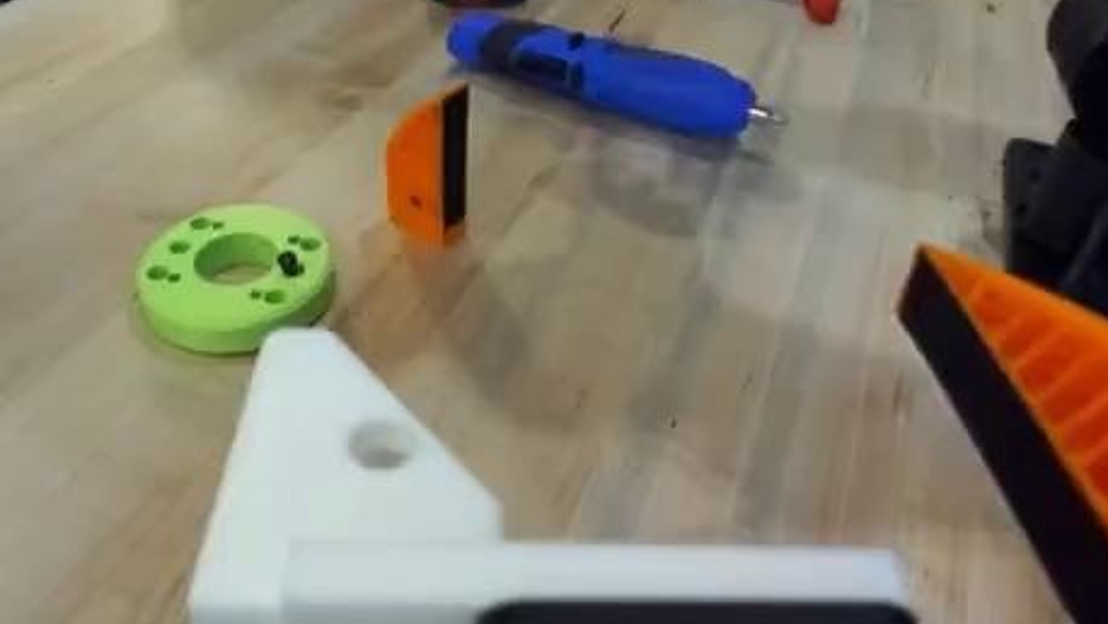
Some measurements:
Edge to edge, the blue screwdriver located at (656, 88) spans 4.2 cm.
